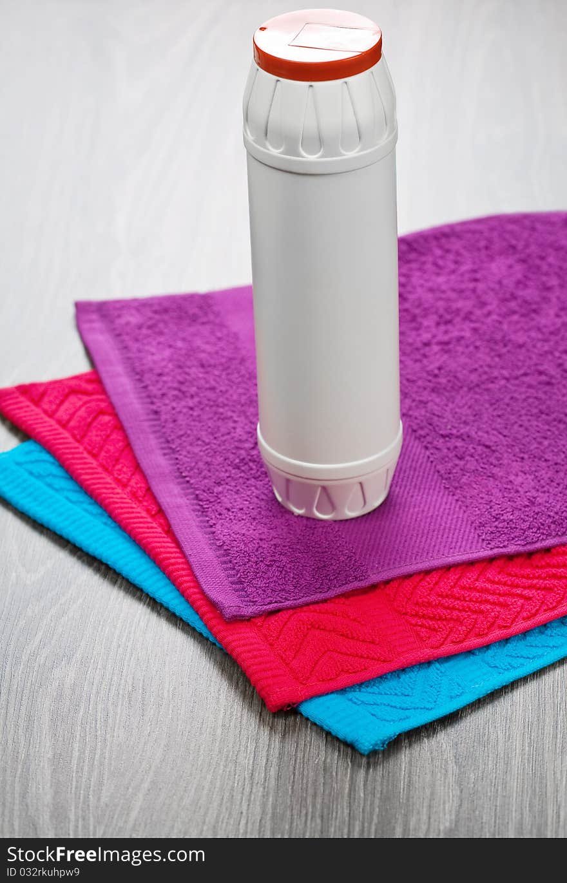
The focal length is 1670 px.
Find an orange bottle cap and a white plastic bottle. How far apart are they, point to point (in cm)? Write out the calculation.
Orange bottle cap: pixel (317, 45), depth ≈ 75.8 cm
White plastic bottle: pixel (325, 259), depth ≈ 78.3 cm
Gap in the image plane ≈ 9.5 cm
Depth gap = 78.3 − 75.8 = 2.5 cm
Total distance = √(gap in the image plane² + depth gap²) = √(9.5² + 2.5²) = 9.8 cm
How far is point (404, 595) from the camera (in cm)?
83.6
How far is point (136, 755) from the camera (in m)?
0.770
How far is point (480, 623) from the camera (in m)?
0.816
